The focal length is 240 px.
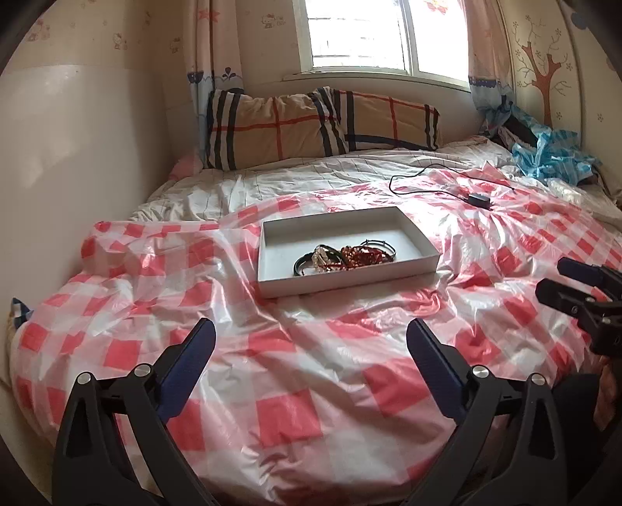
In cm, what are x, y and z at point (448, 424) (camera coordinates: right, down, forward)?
(11.8, 14.4, 13.8)

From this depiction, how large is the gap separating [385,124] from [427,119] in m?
0.276

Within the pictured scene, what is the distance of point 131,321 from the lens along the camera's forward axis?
288 mm

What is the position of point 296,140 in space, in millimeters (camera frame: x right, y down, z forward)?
(-54, -487, 952)

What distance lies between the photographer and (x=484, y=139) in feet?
3.348

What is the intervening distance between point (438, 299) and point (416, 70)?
1.483 meters

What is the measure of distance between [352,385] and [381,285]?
0.184 metres

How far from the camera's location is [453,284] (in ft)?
1.077

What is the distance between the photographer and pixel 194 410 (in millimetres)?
169

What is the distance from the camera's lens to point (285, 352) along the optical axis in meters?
0.247

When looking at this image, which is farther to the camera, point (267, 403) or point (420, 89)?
point (420, 89)

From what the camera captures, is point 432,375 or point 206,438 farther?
point 206,438

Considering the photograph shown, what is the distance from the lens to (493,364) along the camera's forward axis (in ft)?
0.607

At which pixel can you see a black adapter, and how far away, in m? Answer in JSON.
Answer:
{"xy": [479, 199], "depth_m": 0.546}

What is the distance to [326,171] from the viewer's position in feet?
2.888

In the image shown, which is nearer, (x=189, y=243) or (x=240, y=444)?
(x=240, y=444)

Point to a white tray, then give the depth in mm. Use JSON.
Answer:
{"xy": [420, 243], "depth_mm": 411}

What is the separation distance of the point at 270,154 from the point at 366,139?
45.0 cm

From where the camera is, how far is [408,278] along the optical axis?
0.354 metres
